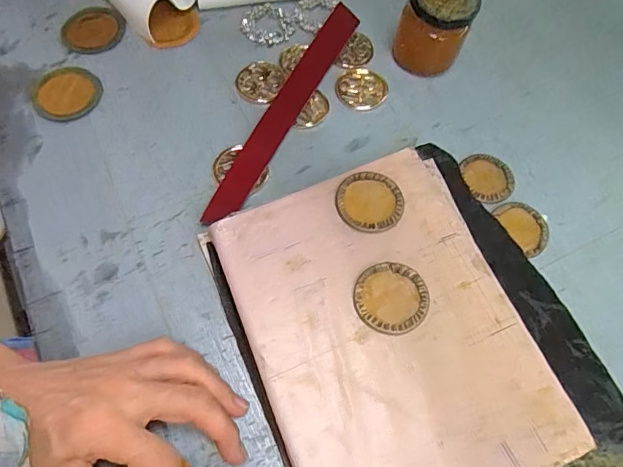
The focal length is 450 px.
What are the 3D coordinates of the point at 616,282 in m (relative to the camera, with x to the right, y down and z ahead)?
(0.237, 0.039, 0.361)

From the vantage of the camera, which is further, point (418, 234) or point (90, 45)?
point (90, 45)

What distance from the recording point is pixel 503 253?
1.044ft

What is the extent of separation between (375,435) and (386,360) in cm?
4.4

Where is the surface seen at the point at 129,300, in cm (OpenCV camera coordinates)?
(-13.3, 5.0, 32.5)

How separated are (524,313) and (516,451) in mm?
85

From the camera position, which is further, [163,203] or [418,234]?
[163,203]

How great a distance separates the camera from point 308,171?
0.381 metres

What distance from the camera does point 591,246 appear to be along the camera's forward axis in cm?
37.1

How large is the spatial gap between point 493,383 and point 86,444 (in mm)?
235

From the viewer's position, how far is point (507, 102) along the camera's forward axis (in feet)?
1.419

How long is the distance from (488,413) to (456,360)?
34 millimetres

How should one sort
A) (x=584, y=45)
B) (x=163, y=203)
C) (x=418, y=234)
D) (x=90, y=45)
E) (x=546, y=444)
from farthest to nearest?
(x=584, y=45)
(x=90, y=45)
(x=163, y=203)
(x=418, y=234)
(x=546, y=444)

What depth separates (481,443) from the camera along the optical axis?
0.263 metres

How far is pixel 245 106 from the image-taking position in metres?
0.404

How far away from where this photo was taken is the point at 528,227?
370 mm

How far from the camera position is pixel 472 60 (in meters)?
0.449

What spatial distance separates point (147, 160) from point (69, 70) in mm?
126

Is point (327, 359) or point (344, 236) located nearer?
point (327, 359)

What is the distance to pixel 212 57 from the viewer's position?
42.8cm

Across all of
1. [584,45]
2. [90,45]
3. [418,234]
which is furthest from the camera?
[584,45]

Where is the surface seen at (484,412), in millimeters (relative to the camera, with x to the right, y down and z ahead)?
(102, 106, 270)

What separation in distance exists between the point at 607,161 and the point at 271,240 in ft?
1.028
